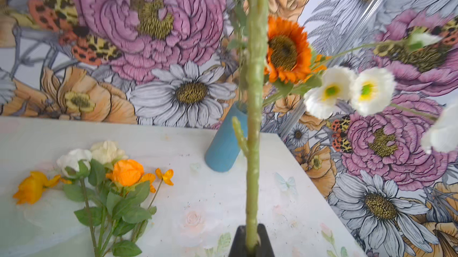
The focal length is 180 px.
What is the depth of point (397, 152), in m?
0.657
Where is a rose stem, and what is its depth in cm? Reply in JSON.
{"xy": [88, 211], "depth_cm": 34.8}
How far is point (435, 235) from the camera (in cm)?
57.7
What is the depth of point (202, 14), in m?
0.481
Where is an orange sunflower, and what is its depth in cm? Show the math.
Position in the image: (289, 54)
Opposite edges: (287, 81), (291, 21)
Size in the image = sqrt((291 - 287)^2 + (81 - 21)^2) = 60 px
Real size ≈ 9.3 cm
Depth = focal length * real size / size in the image = 180 * 9.3 / 60 = 27.9 cm
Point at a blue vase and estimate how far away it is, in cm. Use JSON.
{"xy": [222, 152], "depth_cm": 54.7}
